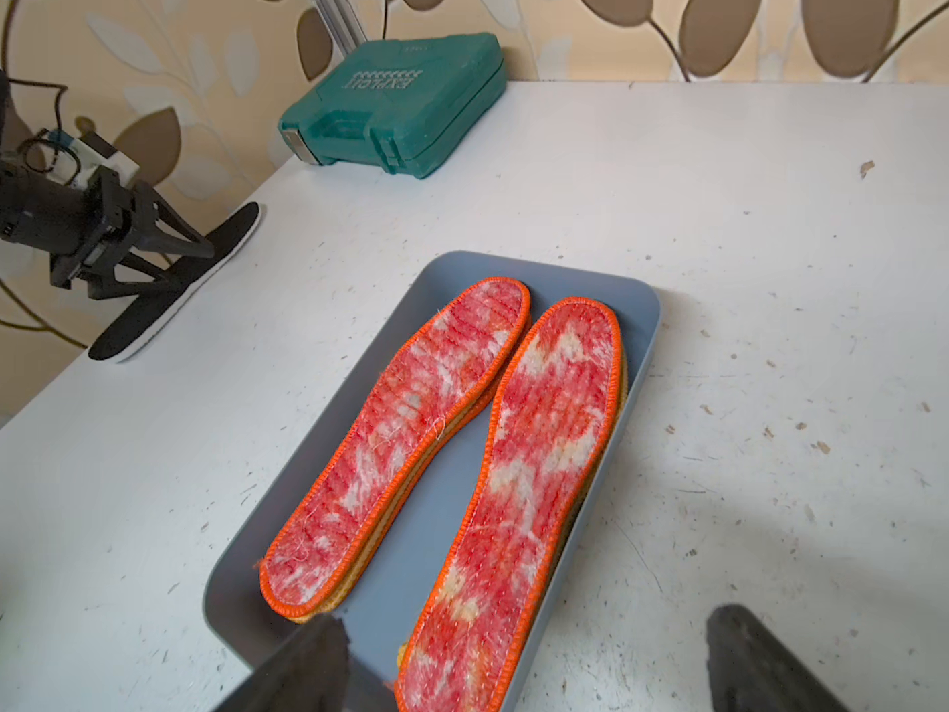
- How far does the TCP still need to travel forward to reach the level of the orange-edged insole near <426, 396>? Round it. Reply in plain English.
- Close to 20 cm.
- What left-right shift would put the TCP in line with the orange-edged insole near <426, 396>? Round it. Reply in plain English.
- I'd say 6 cm left.
